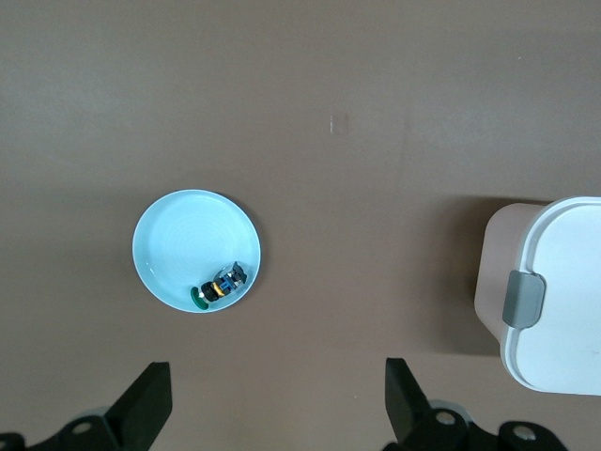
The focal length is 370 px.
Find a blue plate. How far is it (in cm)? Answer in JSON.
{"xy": [192, 232], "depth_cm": 53.8}
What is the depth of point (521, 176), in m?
0.524
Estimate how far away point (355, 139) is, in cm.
51.3
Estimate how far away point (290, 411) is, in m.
0.599
